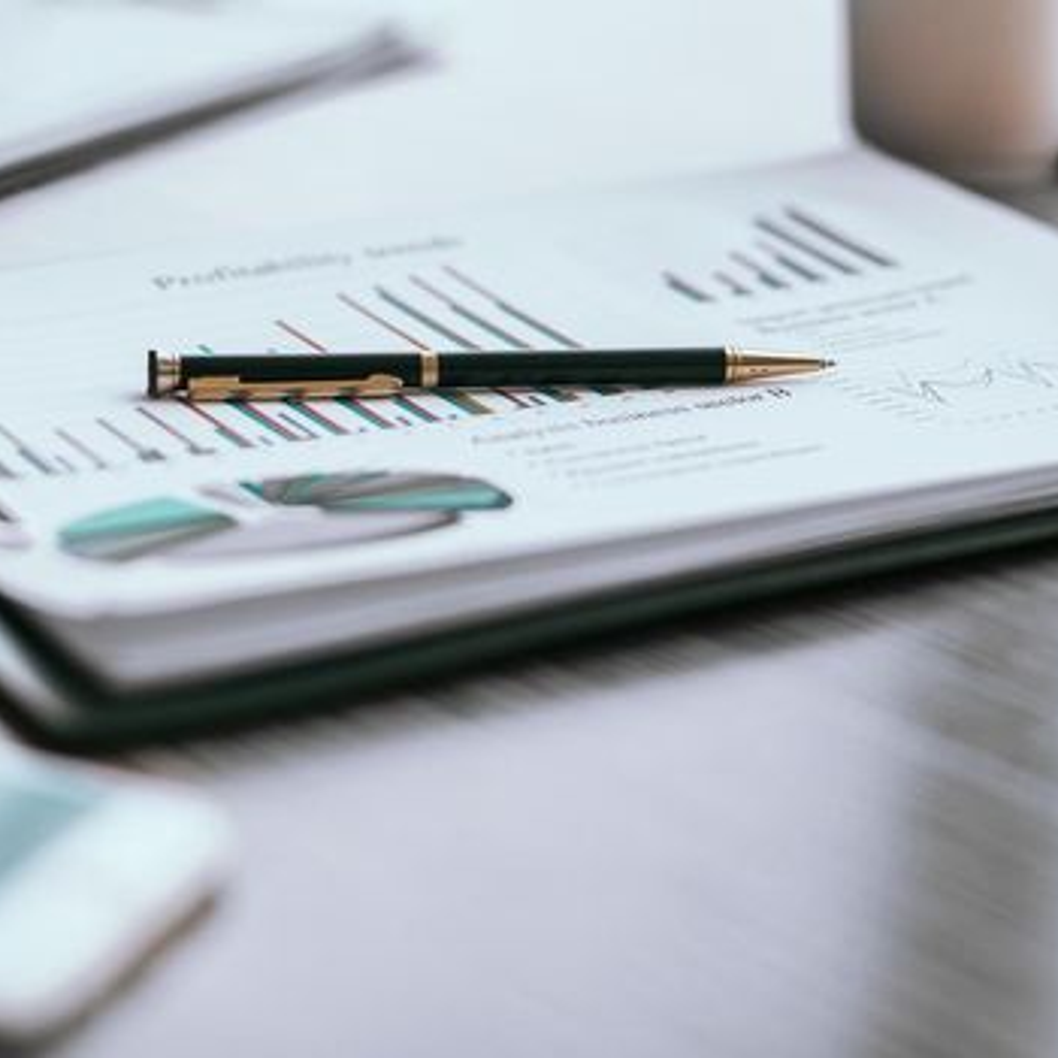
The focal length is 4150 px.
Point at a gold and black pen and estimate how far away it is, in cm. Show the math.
Pixel: (460, 370)
Endpoints: (146, 376), (829, 364)
Span in the image = √((829 - 146)² + (376 - 364)²) = 683 px
Real span ≈ 13.3 cm
Distance = focal length × real span / span in the image = 4150 × 13.3 / 683 = 80.8 cm
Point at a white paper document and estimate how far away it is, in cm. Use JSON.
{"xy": [560, 467], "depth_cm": 76.8}
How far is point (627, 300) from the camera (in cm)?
86.4
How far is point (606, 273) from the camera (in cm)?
88.0
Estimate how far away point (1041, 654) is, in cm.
73.7
